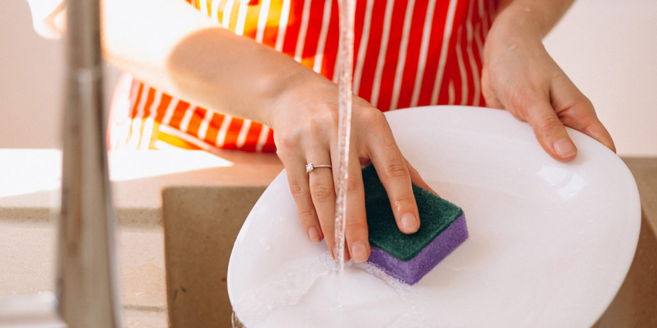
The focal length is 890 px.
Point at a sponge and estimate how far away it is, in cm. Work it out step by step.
Pixel: (416, 244)
Endpoints: (365, 205), (448, 253)
Span in pixels = sqrt((448 - 365)^2 + (253 - 205)^2) = 96 px
True span: about 7.3 cm
Distance from the camera = focal length * true span / span in pixels = 890 * 7.3 / 96 = 67.7 cm
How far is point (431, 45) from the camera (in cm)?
92.2
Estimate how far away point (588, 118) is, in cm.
75.6
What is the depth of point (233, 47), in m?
0.816
